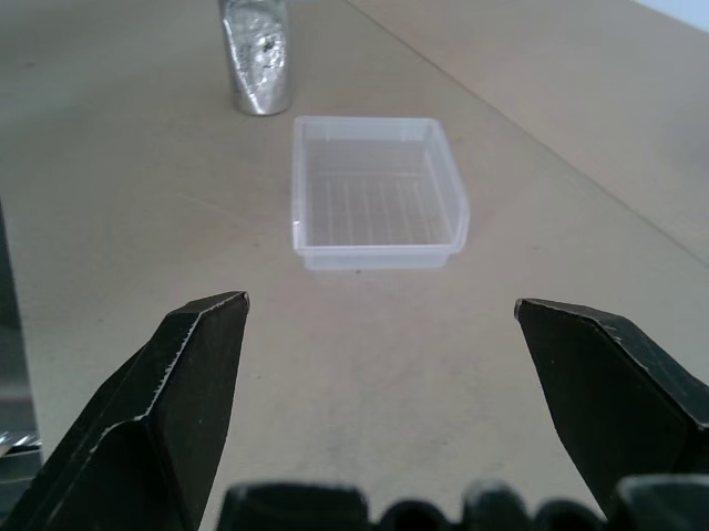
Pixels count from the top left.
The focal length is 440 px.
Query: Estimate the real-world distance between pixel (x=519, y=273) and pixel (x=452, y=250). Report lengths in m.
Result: 0.053 meters
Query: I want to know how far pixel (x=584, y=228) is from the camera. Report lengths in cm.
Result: 31.4 centimeters
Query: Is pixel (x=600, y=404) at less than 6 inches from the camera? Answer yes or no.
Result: yes
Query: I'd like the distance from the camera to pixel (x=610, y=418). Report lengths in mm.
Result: 72 millimeters
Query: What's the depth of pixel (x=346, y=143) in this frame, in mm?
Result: 310 millimeters
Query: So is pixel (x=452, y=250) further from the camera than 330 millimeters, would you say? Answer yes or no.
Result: no
